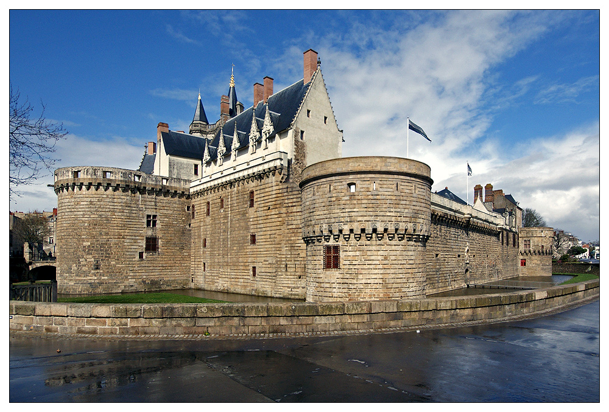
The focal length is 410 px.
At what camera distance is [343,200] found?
727 inches

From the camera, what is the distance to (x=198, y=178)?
38781 mm

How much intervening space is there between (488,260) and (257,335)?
3602 centimetres

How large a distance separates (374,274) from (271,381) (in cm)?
1072

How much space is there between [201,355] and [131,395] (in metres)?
2.65

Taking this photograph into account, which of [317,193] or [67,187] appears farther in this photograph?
[67,187]

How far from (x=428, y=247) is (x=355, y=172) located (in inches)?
481

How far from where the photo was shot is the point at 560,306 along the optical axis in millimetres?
18422

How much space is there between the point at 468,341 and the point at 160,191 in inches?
1173

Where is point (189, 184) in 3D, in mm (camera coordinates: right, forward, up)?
(-10613, 37250, 1960)

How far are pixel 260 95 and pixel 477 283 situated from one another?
85.4ft

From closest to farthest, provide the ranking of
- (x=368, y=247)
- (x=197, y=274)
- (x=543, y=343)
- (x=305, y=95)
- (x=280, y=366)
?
(x=280, y=366)
(x=543, y=343)
(x=368, y=247)
(x=305, y=95)
(x=197, y=274)

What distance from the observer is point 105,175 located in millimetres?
32625

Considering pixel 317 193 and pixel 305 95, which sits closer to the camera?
pixel 317 193

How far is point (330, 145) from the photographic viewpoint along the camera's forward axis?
102 ft

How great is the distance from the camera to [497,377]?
8.15 m

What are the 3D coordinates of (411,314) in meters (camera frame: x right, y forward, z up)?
(3.39, 12.77, -3.44)

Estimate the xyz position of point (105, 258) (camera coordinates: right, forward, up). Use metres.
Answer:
(-15.60, 31.69, -4.14)

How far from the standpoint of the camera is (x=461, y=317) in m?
13.6

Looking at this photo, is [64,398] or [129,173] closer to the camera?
[64,398]

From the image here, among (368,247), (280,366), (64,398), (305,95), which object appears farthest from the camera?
(305,95)

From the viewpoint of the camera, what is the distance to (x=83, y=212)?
31.9 meters

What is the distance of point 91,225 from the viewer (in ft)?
104
